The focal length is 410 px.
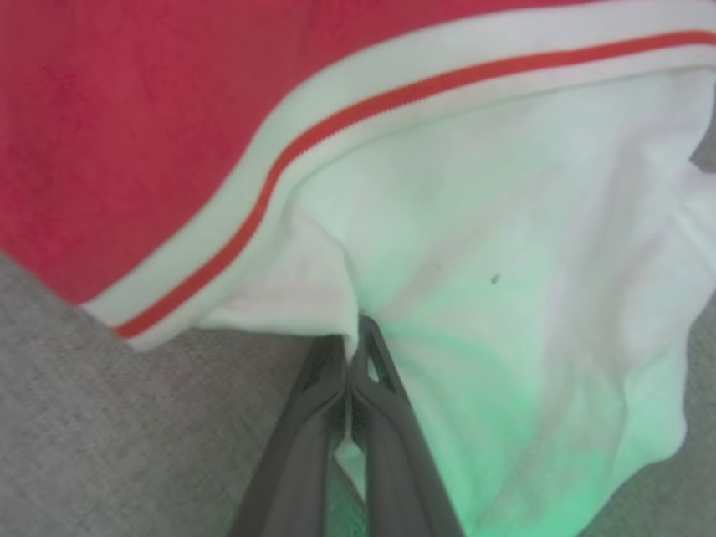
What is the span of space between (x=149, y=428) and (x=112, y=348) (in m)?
0.02

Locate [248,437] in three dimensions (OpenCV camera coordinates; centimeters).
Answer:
(-2.4, 3.8, 9.2)

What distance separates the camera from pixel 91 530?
0.09 m

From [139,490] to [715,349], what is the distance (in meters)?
0.16

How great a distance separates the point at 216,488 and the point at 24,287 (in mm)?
60

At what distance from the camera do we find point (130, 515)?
0.09m

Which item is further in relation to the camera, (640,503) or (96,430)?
(640,503)

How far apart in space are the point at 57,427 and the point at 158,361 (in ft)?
0.08

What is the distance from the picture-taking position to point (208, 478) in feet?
0.30

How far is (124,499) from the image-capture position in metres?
0.09

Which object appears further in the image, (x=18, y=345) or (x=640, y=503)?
(x=640, y=503)

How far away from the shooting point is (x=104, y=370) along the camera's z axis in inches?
3.40

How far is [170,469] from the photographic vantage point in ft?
0.29

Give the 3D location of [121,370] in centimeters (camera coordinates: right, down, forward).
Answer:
(-5.1, 2.2, 8.7)

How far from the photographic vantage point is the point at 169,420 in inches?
3.50

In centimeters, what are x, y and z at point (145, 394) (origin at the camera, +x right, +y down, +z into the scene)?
(-4.6, 2.7, 8.8)

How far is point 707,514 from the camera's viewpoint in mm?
120

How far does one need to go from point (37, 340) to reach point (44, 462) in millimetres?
26

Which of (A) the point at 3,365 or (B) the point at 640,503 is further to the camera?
(B) the point at 640,503

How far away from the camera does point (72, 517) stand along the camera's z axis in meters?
0.09
